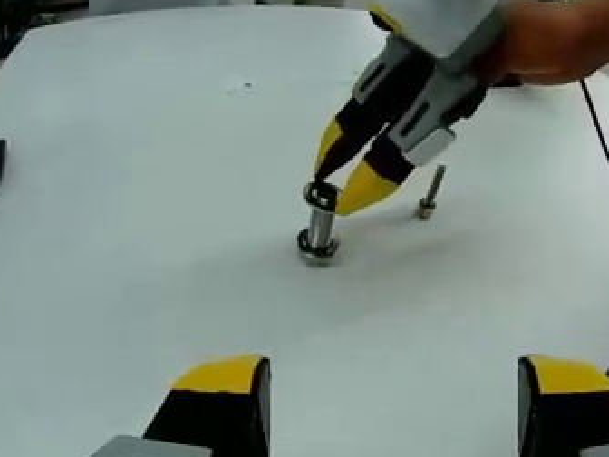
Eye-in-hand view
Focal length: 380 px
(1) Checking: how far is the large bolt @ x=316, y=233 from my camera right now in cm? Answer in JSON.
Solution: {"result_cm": 30.6}
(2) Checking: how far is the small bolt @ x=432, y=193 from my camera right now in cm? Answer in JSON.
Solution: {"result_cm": 36.7}
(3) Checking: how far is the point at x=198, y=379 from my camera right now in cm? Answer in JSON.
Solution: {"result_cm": 9.6}
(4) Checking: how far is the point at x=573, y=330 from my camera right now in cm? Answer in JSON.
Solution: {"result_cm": 28.4}
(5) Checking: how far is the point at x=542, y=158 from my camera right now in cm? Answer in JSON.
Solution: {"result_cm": 53.0}
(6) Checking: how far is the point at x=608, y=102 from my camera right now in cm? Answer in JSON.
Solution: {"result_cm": 95.6}
